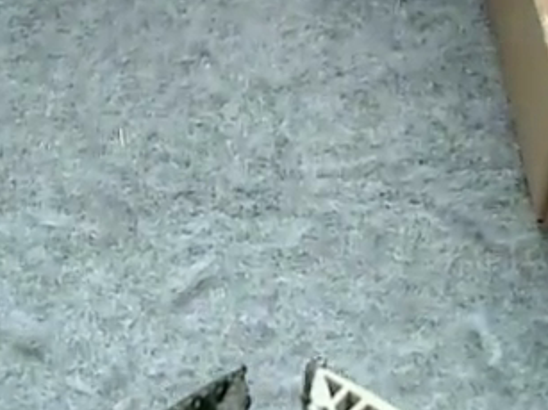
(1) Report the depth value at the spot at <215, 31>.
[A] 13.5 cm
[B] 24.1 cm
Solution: [B] 24.1 cm
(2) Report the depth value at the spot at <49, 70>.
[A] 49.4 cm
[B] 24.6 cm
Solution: [B] 24.6 cm
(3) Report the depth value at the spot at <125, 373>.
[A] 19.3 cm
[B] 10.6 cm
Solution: [A] 19.3 cm
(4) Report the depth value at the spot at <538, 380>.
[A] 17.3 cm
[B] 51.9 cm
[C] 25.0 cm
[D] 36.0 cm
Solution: [A] 17.3 cm
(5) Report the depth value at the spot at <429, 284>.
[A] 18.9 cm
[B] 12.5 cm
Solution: [A] 18.9 cm
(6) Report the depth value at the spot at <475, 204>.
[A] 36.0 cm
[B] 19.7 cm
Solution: [B] 19.7 cm
